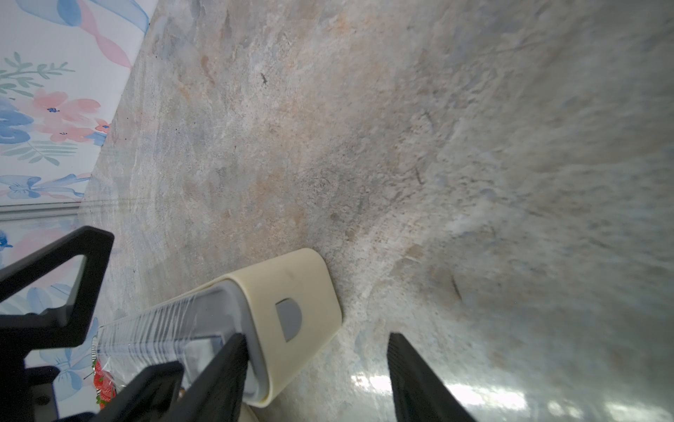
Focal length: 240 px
Operator: The spot at (51, 386) is how far from the camera (m)? Number only.
Robot: 0.131
Operator: Which one is closer up, the spot at (336, 20) or the spot at (511, 382)?
Robot: spot at (511, 382)
Operator: What depth does the camera see the spot at (563, 234) at (m)? Number only.
Robot: 0.081
Operator: So how far away from us is the box at (291, 292) in this picture (m)? Number only.
Robot: 0.115
Operator: Tell me the distance from the camera to the spot at (584, 100). I need it in m. Number only.
Robot: 0.076
Operator: Which has the lower depth value, the spot at (556, 175) or the spot at (118, 167)?
Robot: spot at (556, 175)
